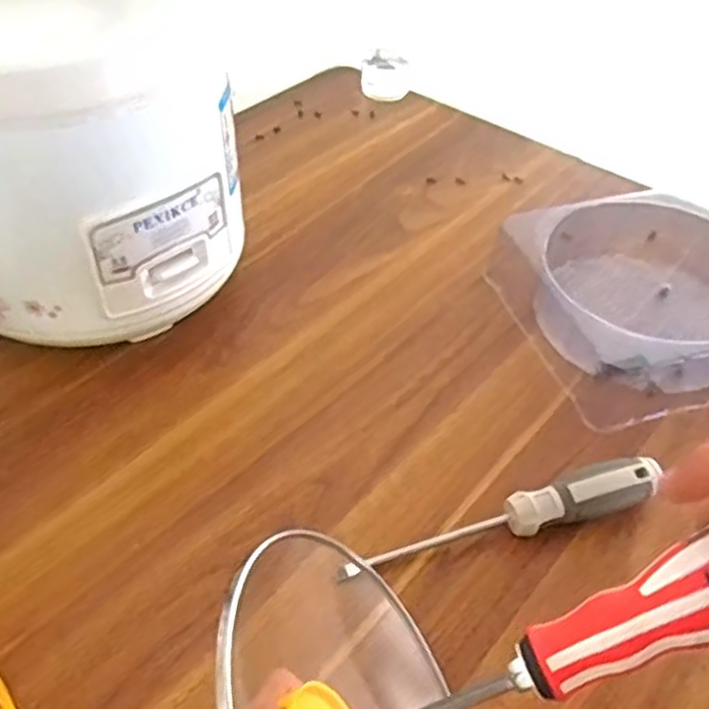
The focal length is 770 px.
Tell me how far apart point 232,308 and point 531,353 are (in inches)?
8.29

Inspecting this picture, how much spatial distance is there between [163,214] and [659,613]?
1.096 feet

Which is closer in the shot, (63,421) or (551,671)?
(551,671)

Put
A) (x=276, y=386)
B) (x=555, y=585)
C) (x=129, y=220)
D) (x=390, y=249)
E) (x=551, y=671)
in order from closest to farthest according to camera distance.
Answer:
(x=551, y=671) < (x=555, y=585) < (x=129, y=220) < (x=276, y=386) < (x=390, y=249)

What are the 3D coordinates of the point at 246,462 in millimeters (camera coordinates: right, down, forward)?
(-63, 63, 445)

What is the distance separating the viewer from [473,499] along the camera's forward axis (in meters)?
0.431

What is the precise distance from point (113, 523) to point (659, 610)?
0.287m

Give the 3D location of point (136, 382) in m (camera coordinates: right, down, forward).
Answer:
(-0.139, 0.018, 0.490)

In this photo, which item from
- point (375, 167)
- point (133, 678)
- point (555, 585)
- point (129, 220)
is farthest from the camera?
point (375, 167)

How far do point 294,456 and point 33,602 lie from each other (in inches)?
6.13

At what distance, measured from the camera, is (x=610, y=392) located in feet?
1.612

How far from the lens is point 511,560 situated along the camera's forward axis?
0.402m

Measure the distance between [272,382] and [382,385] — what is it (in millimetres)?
70

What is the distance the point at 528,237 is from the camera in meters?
0.531

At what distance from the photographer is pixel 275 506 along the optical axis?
0.425m

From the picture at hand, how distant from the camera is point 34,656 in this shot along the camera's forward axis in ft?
1.182

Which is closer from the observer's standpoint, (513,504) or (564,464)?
(513,504)

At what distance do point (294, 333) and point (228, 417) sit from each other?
8.6cm

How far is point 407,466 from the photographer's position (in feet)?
1.462

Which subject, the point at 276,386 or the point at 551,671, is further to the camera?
the point at 276,386

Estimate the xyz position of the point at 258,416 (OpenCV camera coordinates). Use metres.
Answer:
(-0.059, 0.038, 0.470)

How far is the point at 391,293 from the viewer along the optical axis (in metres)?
0.559

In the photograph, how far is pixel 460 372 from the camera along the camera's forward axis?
1.640ft
